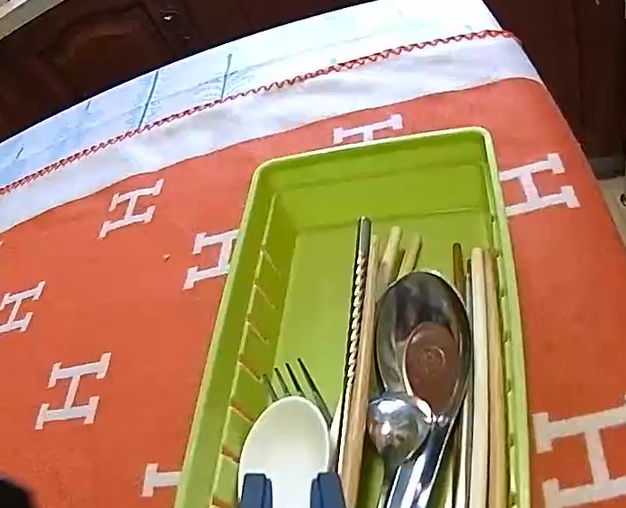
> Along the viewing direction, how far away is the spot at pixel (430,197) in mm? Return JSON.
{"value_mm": 275}
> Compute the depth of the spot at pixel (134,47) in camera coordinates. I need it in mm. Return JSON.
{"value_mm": 886}
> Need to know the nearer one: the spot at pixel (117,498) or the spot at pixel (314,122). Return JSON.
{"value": "spot at pixel (117,498)"}
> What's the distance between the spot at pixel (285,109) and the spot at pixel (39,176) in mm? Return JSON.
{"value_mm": 258}
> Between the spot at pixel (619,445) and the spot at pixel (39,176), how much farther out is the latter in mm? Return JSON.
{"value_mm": 310}
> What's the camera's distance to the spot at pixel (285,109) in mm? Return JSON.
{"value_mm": 401}
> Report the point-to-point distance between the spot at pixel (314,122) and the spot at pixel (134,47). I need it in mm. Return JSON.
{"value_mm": 656}
